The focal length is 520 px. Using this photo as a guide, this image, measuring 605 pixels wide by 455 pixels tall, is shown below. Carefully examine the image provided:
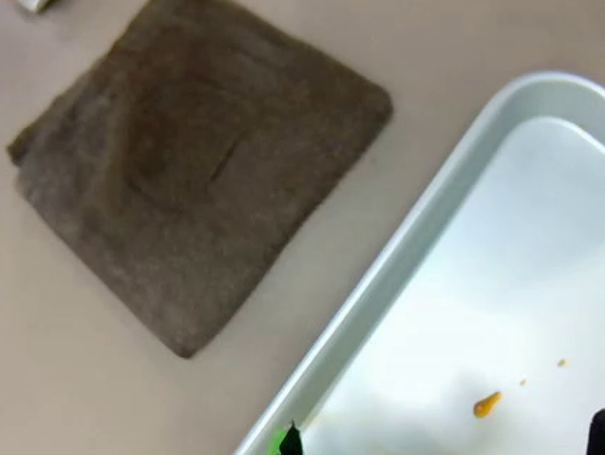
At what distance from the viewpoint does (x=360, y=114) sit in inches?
10.33

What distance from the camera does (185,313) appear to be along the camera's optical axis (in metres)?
0.244

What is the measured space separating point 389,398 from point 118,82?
22.4 cm

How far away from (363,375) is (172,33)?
0.216 meters

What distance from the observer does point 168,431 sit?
0.239m

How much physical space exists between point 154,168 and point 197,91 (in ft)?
0.158

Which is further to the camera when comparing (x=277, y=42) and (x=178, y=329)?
(x=277, y=42)

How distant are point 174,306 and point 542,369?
18.2 cm

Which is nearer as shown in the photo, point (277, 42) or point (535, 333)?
point (535, 333)

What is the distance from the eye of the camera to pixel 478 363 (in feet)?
0.766

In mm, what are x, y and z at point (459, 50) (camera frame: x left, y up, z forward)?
(-87, 102, 278)

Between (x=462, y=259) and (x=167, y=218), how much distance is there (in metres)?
0.147

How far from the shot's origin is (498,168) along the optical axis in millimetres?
257

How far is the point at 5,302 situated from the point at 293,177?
17.8 cm

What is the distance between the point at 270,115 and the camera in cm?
26.7

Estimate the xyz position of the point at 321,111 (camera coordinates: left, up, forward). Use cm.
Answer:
(-0.9, 6.0, 26.5)

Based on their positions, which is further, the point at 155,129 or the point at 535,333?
the point at 155,129

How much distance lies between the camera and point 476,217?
252 mm

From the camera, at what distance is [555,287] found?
23.9 centimetres

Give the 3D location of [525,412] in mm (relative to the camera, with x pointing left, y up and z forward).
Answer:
(-107, -88, 225)

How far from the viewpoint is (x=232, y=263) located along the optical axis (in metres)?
0.247
